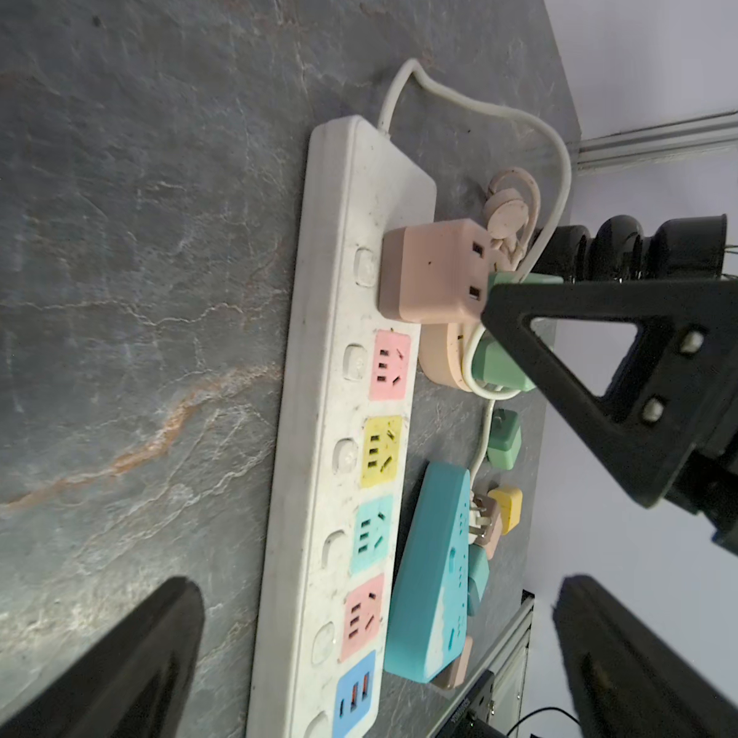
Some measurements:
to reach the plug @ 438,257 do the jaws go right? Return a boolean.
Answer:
true
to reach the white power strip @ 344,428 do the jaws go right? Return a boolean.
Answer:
false
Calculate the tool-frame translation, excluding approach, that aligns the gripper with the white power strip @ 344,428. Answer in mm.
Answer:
left 12 millimetres / down 22 millimetres
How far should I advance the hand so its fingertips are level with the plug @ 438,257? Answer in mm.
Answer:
approx. 118 millimetres
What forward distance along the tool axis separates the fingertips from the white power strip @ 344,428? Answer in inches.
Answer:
approx. 3.7 inches
